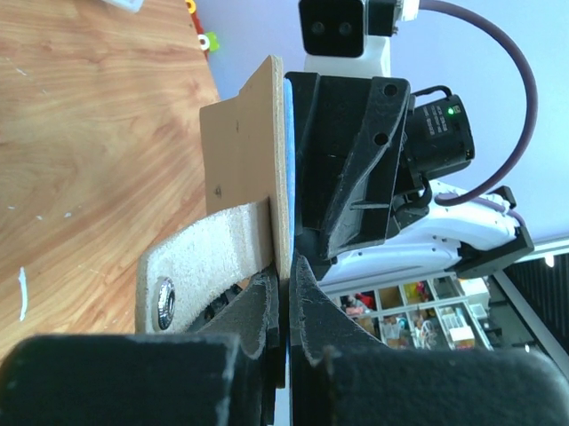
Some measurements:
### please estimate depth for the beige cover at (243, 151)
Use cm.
It's 14.5 cm away.

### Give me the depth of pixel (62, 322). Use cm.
It's about 26.6 cm away.

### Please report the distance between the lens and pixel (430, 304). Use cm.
511.1 cm.

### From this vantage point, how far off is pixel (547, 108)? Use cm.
Around 68.7 cm.

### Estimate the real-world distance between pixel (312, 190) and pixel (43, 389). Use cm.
They're about 21.8 cm apart.

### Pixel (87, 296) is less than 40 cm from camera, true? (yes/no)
yes

